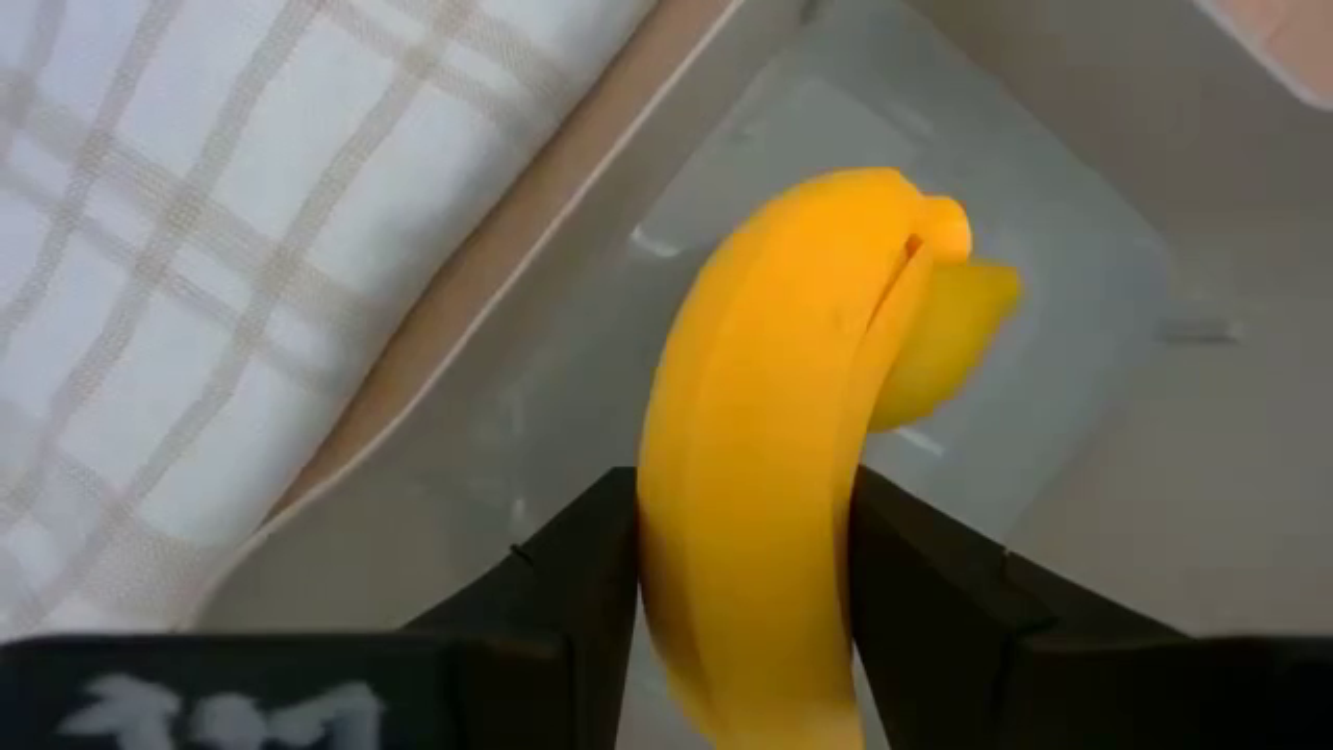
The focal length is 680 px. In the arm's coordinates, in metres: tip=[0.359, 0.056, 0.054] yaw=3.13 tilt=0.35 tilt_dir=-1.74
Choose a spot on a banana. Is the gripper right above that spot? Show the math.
Banana: pixel (782, 426)
Going straight down, the gripper lands at: (734, 490)
Offset right in the picture ≈ 0.001 m
Offset up in the picture ≈ 0.013 m
Picture right, in the arm's axes = (cos(yaw), sin(yaw)) = (cos(3.13), sin(3.13)) = (-1.000, 0.012)
Picture up, in the arm's axes = (-sin(yaw), cos(yaw)) = (-0.012, -1.000)
Move = offset right * picture right + offset up * picture up = 0.001 * (-1.000, 0.012) + 0.013 * (-0.012, -1.000) = (-0.001, -0.013) m
Target = tip + move = (0.359, 0.056) + (-0.001, -0.013) = (0.358, 0.043) m
Length of the move = sqrt((-0.001)^2 + (-0.013)^2) = 0.013 m
Lined up (within 0.02 m)? 0.013 < 0.02, so yes
